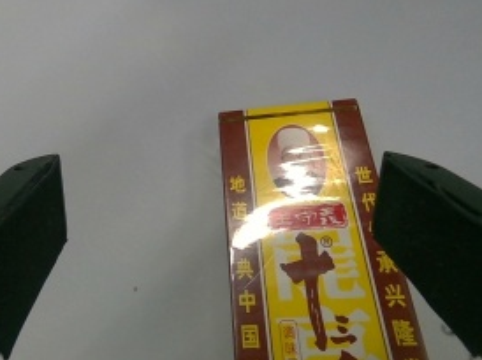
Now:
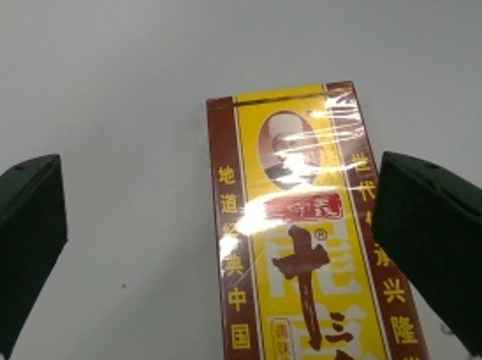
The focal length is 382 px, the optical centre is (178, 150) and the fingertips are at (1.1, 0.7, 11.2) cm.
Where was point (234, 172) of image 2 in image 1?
[245, 182]
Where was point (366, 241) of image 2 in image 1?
[369, 249]
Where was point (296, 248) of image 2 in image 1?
[303, 254]
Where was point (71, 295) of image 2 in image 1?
[81, 297]
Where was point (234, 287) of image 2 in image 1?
[244, 289]
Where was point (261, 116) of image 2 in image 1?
[270, 130]
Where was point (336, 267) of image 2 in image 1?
[341, 273]
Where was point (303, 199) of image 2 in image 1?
[310, 208]
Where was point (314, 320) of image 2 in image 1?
[320, 322]
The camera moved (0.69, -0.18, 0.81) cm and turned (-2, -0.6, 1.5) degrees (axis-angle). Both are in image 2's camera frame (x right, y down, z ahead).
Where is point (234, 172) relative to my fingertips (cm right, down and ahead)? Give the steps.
In image 1: (245, 182)
Lens distortion: small, but the parallax is too slight for a reliable depth
Depth by eye ≈ 14.1 cm
Right of the camera = (x - centre x) * depth / focal length = (234 - 178) * 14.1 / 382 = 2.1 cm
Down from the camera = (y - centre y) * depth / focal length = (172 - 150) * 14.1 / 382 = 0.8 cm
From the fingertips = (right, down, depth) - fingertips = (2.1, 0.8, 14.1) - (1.1, 0.7, 11.2) = (1.0, 0.1, 2.9) cm
Would the fingertips close on that exact spot? no
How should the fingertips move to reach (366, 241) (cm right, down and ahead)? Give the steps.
In image 1: (369, 249)
Lens distortion: small
Corrected for the turn = (369, 249) rotated by (2, 0.6, -1.5) degrees = (375, 230)
Disparity in y = 230 - 241 = -11 px
Pixels from centre = 230 - 150 = 80 px
Depth = (focal length * move down - pixels from centre * move ahead) / disparity = (382 * (-0.18) - 80 * 0.81) / (-11) = (-68.76 - 64.8) / (-11) = -133.56 / (-11) = 12.1 cm
Right of the camera = (x - centre x) * depth / focal length = (366 - 178) * 12.1 / 382 = 6.0 cm
Down from the camera = (y - centre y) * depth / focal length = (241 - 150) * 12.1 / 382 = 2.9 cm
From the fingertips = (right, down, depth) - fingertips = (6.0, 2.9, 12.1) - (1.1, 0.7, 11.2) = (4.9, 2.2, 0.9) cm
Would the fingertips close on that exact spot? no
